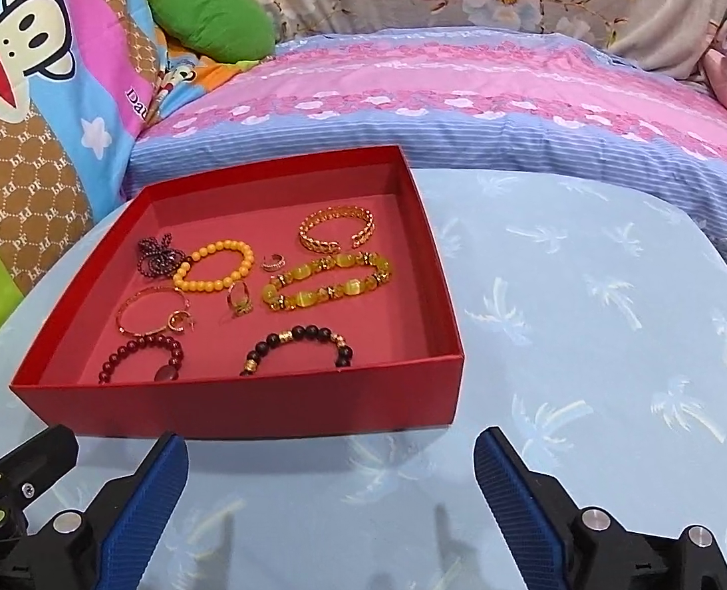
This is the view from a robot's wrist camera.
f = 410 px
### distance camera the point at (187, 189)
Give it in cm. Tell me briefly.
About 35.0cm from the camera.

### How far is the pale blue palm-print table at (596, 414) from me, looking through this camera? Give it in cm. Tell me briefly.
18.3cm or so.

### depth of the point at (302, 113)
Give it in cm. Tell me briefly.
About 48.7cm from the camera.

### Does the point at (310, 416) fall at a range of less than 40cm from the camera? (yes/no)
yes

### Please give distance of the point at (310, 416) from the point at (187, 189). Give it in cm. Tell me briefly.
Somewhere around 27.0cm.

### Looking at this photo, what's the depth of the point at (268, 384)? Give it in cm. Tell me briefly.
Looks like 15.9cm.

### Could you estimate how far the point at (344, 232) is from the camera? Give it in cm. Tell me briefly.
About 32.6cm from the camera.

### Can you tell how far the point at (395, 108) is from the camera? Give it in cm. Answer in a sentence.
The point at (395, 108) sits about 47.2cm away.

